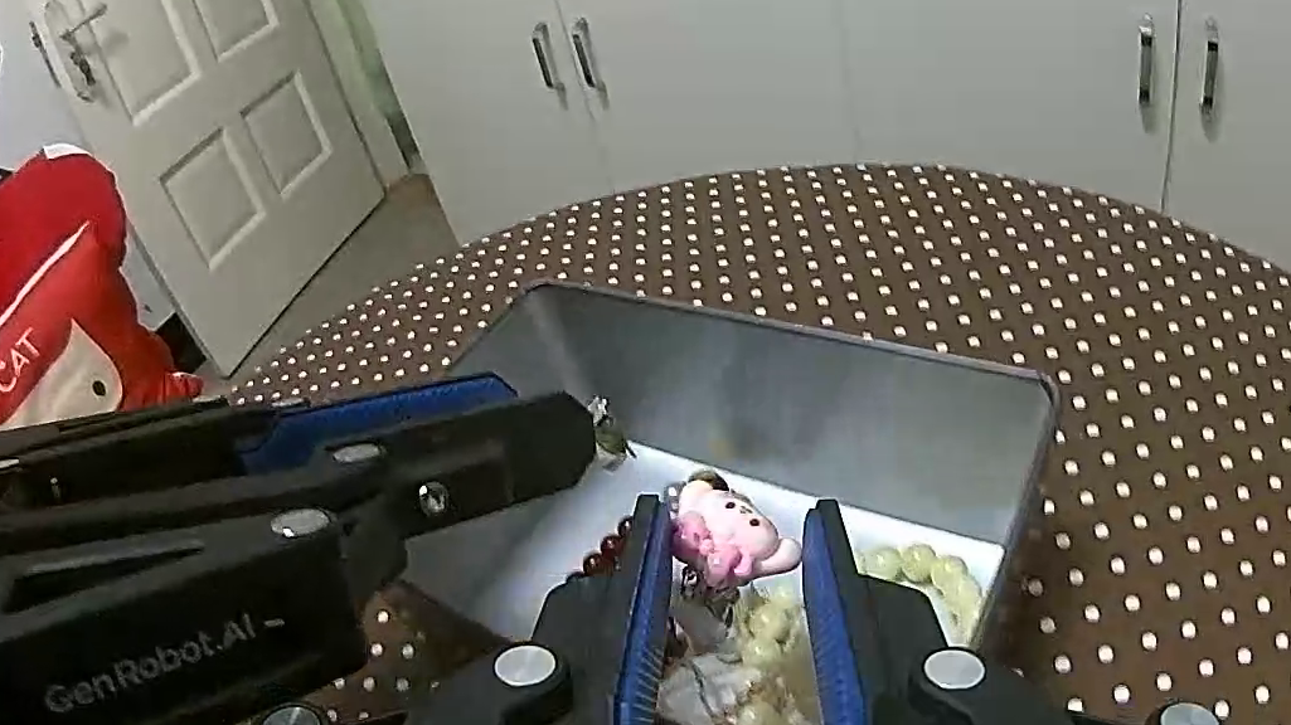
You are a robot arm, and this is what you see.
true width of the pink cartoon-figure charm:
1.9 cm
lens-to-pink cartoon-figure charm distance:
11.7 cm
